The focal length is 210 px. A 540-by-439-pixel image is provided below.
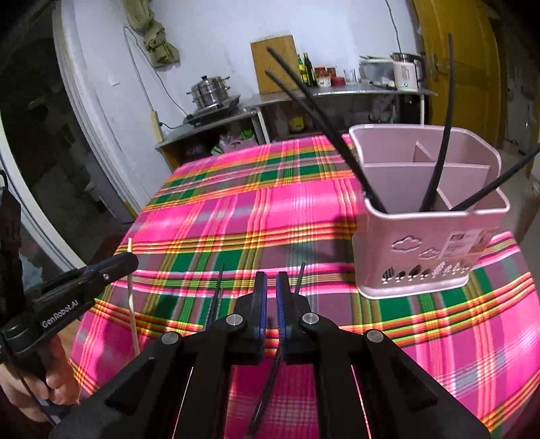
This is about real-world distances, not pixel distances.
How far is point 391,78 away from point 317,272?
1.39 metres

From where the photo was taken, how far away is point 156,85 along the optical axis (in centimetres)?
110.1

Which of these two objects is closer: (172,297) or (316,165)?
(172,297)

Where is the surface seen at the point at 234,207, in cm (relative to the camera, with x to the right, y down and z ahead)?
(-6.2, -3.5, 36.4)

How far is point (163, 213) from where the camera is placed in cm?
42.3

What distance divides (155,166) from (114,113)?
49.7cm

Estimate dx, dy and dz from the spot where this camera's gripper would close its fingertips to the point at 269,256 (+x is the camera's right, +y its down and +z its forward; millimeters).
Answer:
(-1, 2, 135)

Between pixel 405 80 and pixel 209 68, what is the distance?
1.38 metres

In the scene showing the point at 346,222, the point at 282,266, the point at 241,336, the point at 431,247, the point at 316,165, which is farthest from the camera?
the point at 316,165

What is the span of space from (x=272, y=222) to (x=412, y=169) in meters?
0.21

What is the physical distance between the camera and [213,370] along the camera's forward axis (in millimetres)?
53

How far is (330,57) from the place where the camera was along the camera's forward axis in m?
1.06

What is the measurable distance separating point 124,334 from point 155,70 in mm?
1703

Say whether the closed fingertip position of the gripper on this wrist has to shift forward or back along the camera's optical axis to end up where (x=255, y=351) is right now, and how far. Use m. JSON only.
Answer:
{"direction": "back", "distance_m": 0.061}

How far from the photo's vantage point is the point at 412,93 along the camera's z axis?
0.77 metres

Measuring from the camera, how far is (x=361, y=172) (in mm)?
127

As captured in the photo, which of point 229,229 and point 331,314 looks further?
point 229,229

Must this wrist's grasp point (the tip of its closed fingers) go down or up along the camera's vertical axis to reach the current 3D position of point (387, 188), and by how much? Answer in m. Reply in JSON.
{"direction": "up", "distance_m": 0.068}

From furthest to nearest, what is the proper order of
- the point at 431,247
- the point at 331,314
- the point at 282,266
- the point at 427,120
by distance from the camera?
the point at 427,120
the point at 282,266
the point at 331,314
the point at 431,247

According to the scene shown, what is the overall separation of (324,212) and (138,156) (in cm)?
128.5

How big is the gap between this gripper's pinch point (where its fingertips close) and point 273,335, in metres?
0.09

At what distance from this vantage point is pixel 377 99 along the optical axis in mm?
1110

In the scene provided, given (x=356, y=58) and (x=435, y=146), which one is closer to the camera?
(x=435, y=146)

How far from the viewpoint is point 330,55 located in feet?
3.46

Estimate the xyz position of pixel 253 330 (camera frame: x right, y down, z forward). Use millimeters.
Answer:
(-6, 42, 77)

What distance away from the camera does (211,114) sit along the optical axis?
3.591 ft

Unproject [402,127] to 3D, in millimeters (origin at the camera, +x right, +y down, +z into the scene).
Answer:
(129, -96, 153)
